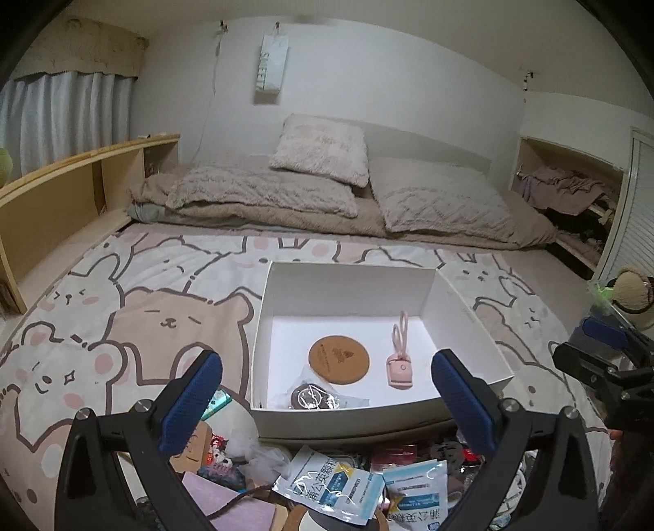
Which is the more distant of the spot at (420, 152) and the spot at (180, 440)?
The spot at (420, 152)
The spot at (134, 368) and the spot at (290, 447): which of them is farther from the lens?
The spot at (134, 368)
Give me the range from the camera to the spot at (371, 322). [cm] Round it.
47cm
